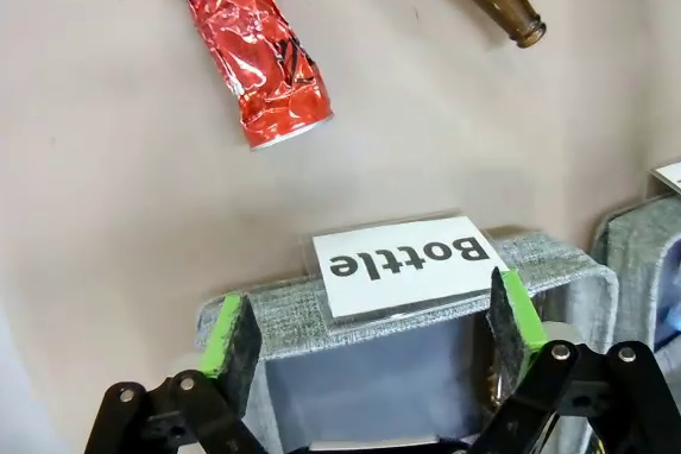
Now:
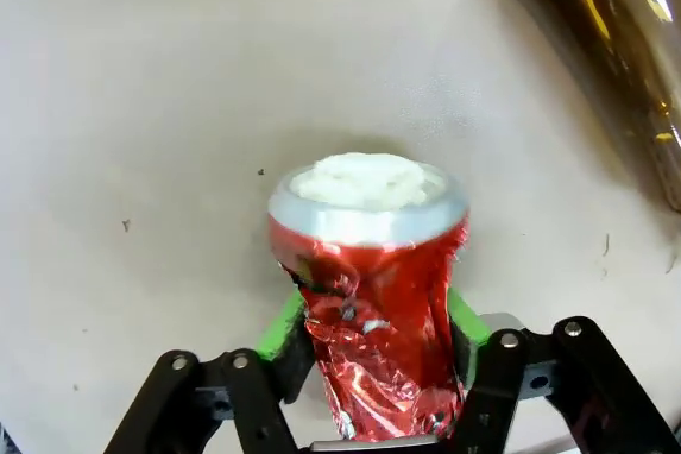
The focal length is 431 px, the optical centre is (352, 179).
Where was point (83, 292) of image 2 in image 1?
[81, 46]
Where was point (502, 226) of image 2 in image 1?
out of view
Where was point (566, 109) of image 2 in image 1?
out of view
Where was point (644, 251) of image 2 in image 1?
[454, 24]
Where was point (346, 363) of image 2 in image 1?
[234, 29]
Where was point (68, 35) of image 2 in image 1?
out of view
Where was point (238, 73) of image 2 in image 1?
out of view
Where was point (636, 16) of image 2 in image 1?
out of view
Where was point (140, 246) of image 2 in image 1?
[124, 8]
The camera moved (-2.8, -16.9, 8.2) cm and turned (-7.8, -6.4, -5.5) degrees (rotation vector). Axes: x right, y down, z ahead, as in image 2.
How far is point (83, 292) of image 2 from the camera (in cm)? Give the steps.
Same point in image 1: (81, 46)
Lens distortion: too large to triangulate
Estimated depth: about 13.9 cm
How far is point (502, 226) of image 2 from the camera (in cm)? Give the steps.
Same point in image 1: out of view, so can't triangulate
Estimated depth: about 15.3 cm
